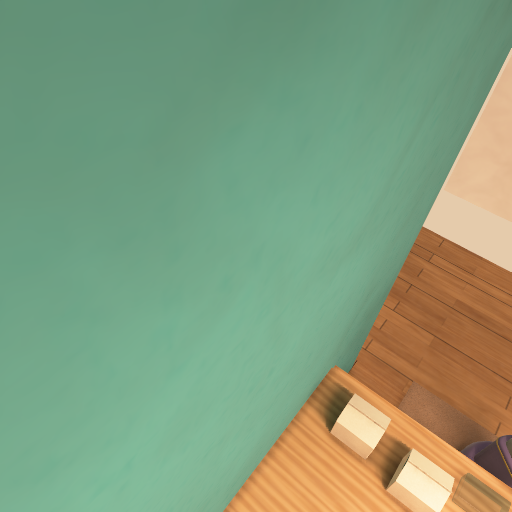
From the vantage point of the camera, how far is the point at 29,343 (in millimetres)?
346

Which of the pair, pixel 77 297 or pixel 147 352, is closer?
pixel 77 297

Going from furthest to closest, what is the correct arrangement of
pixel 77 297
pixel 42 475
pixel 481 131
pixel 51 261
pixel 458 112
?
pixel 481 131, pixel 458 112, pixel 42 475, pixel 77 297, pixel 51 261

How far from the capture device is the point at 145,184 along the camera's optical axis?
35.9 centimetres

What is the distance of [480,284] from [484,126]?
148.8cm

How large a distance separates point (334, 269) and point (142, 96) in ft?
2.73

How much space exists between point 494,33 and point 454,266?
3.13 metres

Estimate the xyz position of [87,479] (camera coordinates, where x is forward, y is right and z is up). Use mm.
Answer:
(562, -215, -286)

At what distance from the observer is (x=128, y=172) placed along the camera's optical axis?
336mm

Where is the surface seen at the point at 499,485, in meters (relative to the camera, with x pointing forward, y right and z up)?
(1.901, 1.053, -0.992)

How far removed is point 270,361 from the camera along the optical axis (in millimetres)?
1040

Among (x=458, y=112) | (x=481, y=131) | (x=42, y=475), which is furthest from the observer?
(x=481, y=131)

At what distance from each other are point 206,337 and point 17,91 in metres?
0.46

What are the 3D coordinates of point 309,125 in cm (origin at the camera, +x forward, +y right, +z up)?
(54.9, 6.7, 16.3)

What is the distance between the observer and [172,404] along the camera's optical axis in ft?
2.19

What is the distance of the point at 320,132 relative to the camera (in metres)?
0.59

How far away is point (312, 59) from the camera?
47.1 cm

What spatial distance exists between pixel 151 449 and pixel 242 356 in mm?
228

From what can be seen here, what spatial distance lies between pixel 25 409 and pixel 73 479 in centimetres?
19.9

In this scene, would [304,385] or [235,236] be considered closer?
[235,236]

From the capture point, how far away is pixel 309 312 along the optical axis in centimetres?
110.5

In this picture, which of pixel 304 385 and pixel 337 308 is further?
pixel 304 385

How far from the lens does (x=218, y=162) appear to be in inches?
16.86
